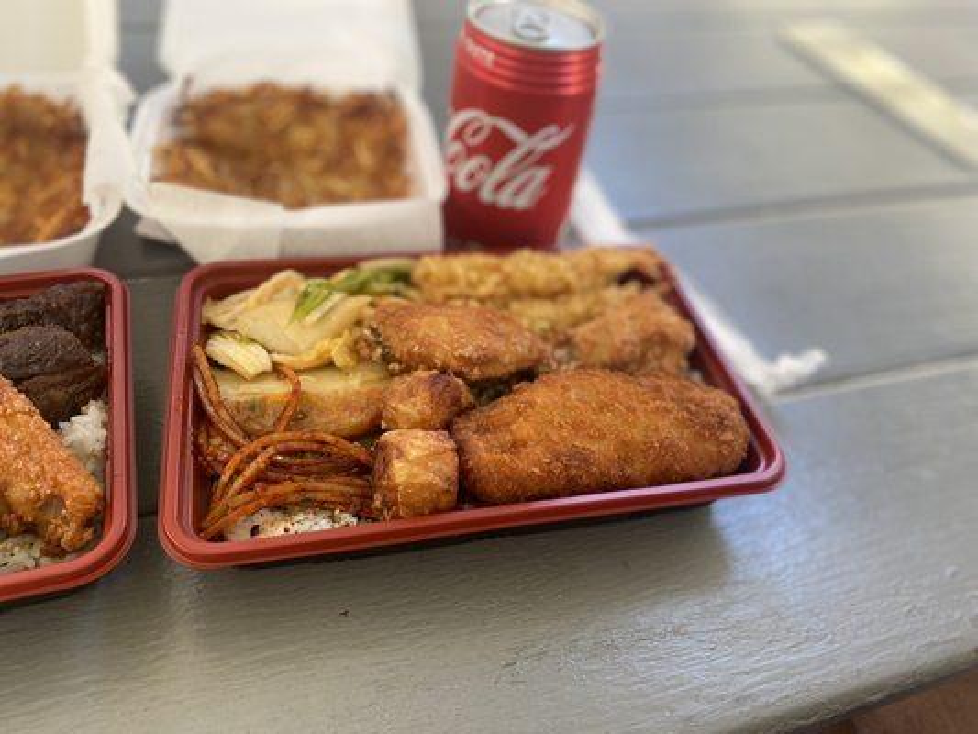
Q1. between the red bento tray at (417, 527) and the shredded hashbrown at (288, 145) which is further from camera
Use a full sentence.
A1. Between the shredded hashbrown at (288, 145) and the red bento tray at (417, 527), the one that lies farther from the camera is the shredded hashbrown.

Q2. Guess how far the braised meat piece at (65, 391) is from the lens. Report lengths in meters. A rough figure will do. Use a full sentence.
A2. From the viewpoint of this photo, the braised meat piece at (65, 391) is 0.43 m away.

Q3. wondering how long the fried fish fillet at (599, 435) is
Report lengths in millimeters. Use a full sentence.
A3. Along its longest axis, the fried fish fillet at (599, 435) measures 105 mm.

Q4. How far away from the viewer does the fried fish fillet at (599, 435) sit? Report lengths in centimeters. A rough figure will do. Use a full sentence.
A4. The camera sees the fried fish fillet at (599, 435) at a depth of 44 cm.

